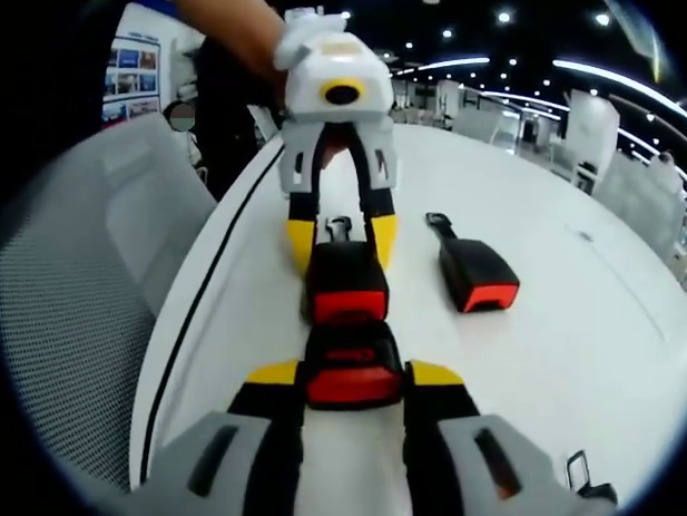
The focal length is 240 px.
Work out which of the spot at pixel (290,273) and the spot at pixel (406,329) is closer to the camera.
the spot at pixel (406,329)
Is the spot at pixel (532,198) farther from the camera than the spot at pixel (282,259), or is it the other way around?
the spot at pixel (532,198)
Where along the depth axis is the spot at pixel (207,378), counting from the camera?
115 millimetres
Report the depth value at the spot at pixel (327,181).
381 millimetres
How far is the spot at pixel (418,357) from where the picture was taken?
130 millimetres
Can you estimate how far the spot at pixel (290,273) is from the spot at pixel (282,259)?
23 millimetres
